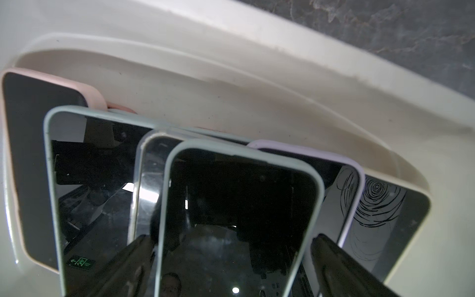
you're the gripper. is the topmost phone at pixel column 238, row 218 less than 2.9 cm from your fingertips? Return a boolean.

true

